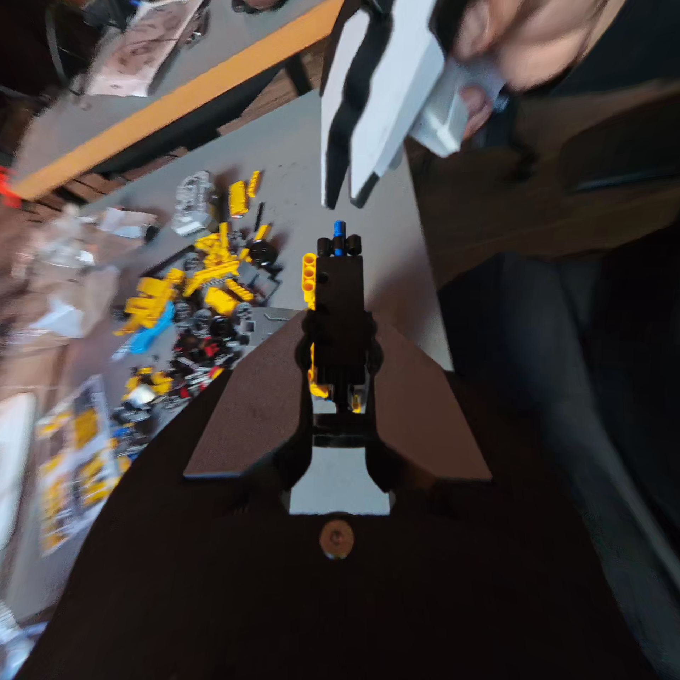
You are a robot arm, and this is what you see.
Quick one: depth of the yellow holed beam located at (x=309, y=272), in millimetres? A rough figure will do. Digits only.
=> 153
distance from camera to the blue pin located at (x=338, y=230), in millimetres? A rough figure will do. Digits only.
=> 150
Depth of the grey desk located at (x=390, y=257) from the viewer, in millimetres? A rough figure will do. Digits only.
=> 303
Estimate the camera's range to the small black block assembly located at (x=338, y=294). Report lengths in millimetres. A rough figure will do. Digits only.
=> 138
Depth estimate for the spot at pixel (x=444, y=463), please. Report lengths in millimetres. A rough figure will do. Digits only.
=> 66
